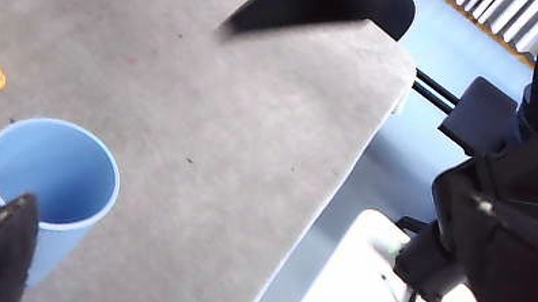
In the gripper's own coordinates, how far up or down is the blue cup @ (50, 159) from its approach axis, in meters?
Down 0.126 meters.
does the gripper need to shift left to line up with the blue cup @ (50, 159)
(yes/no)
Yes.
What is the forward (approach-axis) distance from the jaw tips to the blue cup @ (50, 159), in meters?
Approximately 0.270 meters.
